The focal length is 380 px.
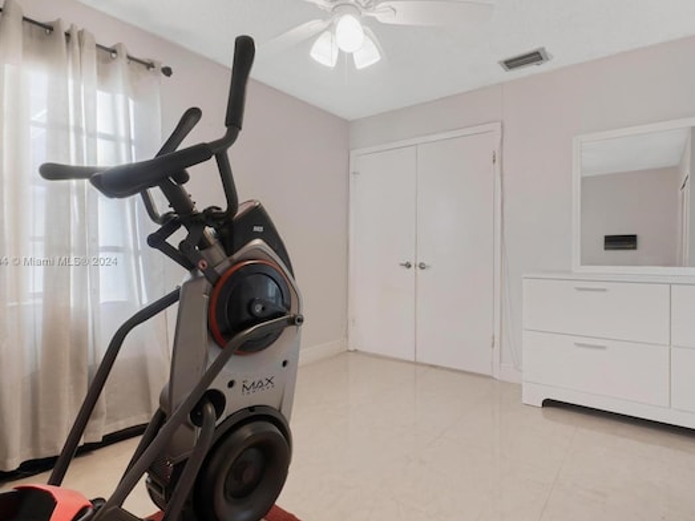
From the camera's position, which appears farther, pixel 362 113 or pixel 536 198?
pixel 362 113

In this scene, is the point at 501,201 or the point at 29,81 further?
the point at 501,201

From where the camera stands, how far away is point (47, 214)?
189cm

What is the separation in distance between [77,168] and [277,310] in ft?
2.02

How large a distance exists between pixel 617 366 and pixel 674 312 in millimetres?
422

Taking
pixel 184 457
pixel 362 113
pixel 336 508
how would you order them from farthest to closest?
pixel 362 113
pixel 336 508
pixel 184 457

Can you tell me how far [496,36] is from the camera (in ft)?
7.52

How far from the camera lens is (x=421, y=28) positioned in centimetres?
225

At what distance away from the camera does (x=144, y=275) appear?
2.21 metres

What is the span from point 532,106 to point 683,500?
252 cm

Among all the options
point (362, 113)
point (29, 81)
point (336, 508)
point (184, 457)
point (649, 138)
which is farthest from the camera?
point (362, 113)

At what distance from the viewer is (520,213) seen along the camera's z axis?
9.39 ft

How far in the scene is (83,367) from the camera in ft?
6.43

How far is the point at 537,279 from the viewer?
242 centimetres

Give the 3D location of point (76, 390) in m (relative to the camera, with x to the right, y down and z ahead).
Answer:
(-1.31, 0.63, 1.95)

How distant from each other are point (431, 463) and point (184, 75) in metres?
2.73

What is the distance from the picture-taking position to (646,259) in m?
2.30

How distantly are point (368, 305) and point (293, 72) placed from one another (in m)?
2.12

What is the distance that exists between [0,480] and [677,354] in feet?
11.0

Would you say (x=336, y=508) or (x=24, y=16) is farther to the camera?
(x=24, y=16)

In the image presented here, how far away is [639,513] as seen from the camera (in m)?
1.37

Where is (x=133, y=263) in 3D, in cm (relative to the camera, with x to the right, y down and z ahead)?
(-115, 2, 216)

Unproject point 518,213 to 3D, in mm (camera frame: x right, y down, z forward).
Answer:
(1330, -365, 2869)
